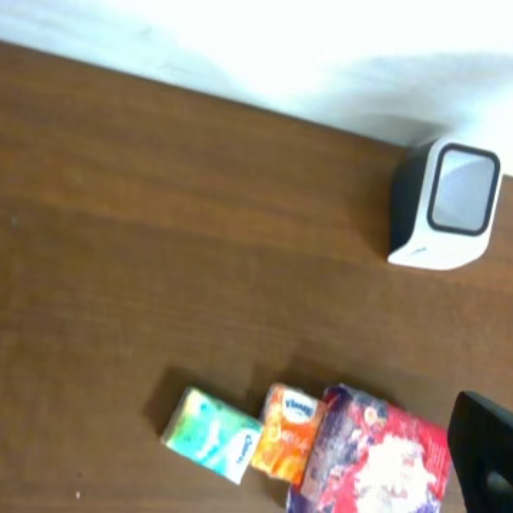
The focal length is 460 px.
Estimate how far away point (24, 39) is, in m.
0.44
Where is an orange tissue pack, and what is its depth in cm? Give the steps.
Pixel: (295, 412)
Opposite edges: (271, 477), (300, 390)
Size in pixels = √((300 - 271)² + (477 - 390)²) = 92 px
Physical size ≈ 7.9 cm
Distance = focal length · physical size / size in pixels = 460 · 7.9 / 92 = 39.5 cm
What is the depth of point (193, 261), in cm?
45.1
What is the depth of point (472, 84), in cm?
42.5
